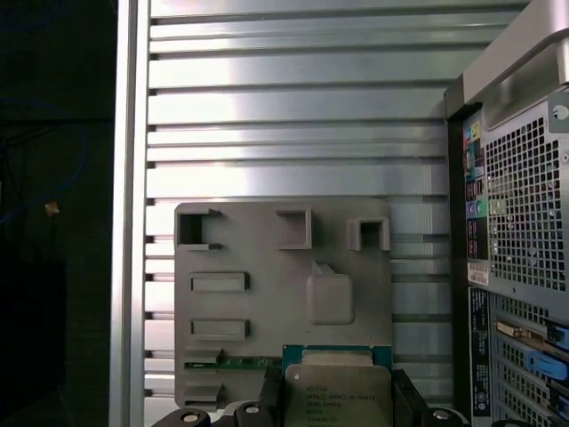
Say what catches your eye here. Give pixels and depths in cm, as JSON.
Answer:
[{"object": "tabletop", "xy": [294, 116], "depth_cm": 36.6}, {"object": "cpu", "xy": [335, 391], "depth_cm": 12.5}, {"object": "tray", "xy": [267, 267], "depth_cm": 35.3}]

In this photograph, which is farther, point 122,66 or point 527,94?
point 122,66

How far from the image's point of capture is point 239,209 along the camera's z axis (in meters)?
0.359

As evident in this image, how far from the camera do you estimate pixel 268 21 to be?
371 mm

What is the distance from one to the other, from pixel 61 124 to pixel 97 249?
46.1cm

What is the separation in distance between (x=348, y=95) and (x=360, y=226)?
143 millimetres

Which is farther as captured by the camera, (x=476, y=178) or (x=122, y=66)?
(x=122, y=66)

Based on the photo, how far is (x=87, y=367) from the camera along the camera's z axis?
117.9 centimetres

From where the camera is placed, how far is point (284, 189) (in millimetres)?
363

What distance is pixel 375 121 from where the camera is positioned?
0.361m

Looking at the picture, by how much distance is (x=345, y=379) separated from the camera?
0.125m

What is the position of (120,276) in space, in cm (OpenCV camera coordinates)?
(-17.3, 6.1, 36.7)

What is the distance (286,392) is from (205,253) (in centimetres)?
24.7

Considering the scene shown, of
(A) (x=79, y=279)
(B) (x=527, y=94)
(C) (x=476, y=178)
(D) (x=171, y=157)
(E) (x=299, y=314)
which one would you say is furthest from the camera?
(A) (x=79, y=279)

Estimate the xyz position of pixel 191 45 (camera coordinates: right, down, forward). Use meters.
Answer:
(-0.101, -0.186, 0.377)

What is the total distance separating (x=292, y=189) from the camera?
0.362 metres

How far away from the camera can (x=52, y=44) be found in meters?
1.259

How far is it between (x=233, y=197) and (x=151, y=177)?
9.1 cm
